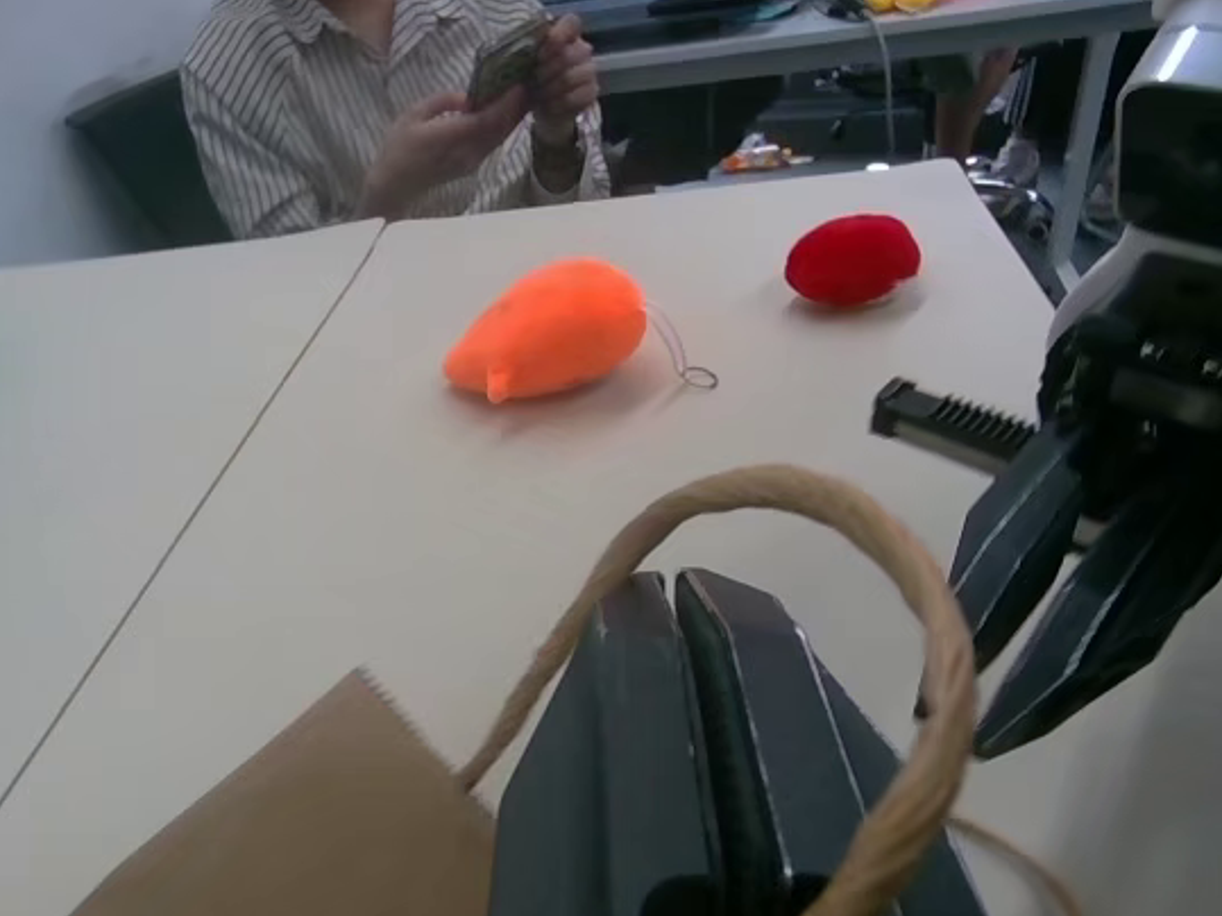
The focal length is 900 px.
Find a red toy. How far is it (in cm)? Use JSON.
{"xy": [853, 257], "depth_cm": 48.5}
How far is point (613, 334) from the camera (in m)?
0.46
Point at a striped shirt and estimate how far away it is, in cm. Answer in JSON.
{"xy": [293, 103], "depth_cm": 85.8}
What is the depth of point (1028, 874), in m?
0.24
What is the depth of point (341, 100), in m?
0.87
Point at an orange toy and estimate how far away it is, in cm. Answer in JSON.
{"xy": [570, 318], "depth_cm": 46.2}
